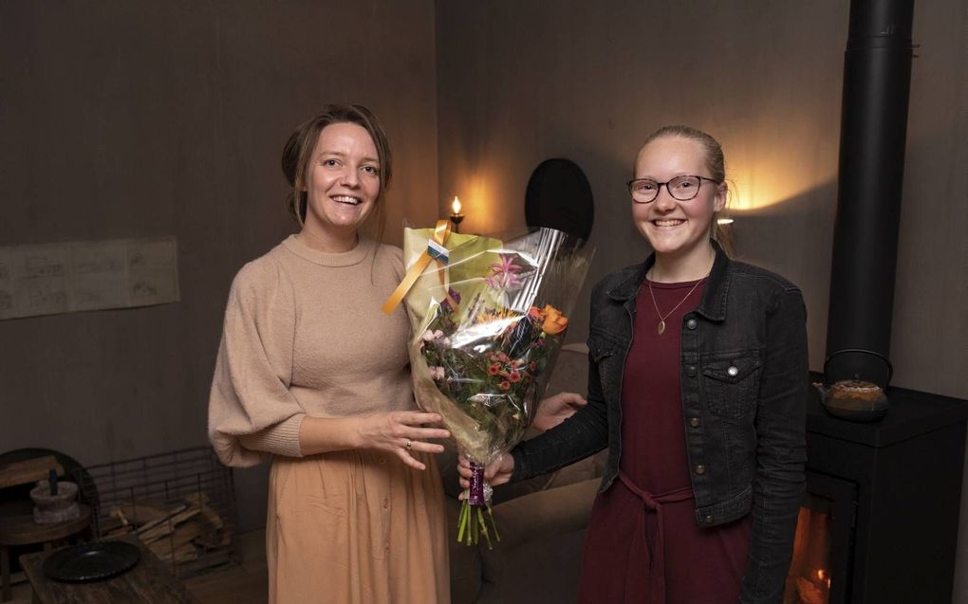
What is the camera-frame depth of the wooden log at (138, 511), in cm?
413.7
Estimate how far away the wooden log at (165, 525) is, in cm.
403.5
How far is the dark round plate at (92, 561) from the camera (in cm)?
272.5
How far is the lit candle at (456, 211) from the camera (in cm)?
468.4
